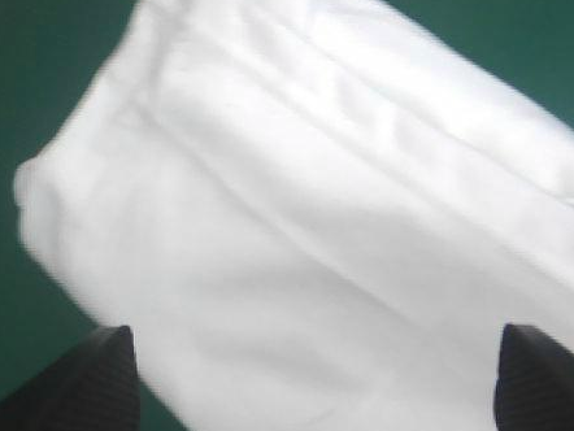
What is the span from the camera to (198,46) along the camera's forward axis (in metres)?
0.289

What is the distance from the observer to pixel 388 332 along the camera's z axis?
0.795 ft

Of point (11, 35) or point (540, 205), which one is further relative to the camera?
point (11, 35)

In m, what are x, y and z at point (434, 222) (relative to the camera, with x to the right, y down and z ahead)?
(0.055, 0.003, 0.238)

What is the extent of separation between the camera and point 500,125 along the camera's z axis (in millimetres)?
235

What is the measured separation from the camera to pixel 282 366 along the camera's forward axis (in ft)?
0.841

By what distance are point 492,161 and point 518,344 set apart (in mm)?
136

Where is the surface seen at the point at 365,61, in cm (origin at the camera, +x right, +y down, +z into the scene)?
(3.2, -6.3, 25.9)

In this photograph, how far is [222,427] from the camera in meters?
0.262

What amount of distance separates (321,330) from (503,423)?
138 mm

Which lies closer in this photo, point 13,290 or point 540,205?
point 540,205

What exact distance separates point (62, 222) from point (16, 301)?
45 mm

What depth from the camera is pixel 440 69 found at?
248 mm

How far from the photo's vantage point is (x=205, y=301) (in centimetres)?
27.3

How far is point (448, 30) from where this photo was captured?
0.250 meters

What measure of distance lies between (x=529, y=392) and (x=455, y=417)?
0.133 metres

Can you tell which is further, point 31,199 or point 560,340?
point 31,199

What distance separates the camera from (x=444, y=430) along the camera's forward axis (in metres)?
0.230

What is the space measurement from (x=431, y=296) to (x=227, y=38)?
14.3 cm

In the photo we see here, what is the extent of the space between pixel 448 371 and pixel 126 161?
168 millimetres

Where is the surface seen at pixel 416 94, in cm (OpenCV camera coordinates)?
(5.0, -4.7, 24.9)
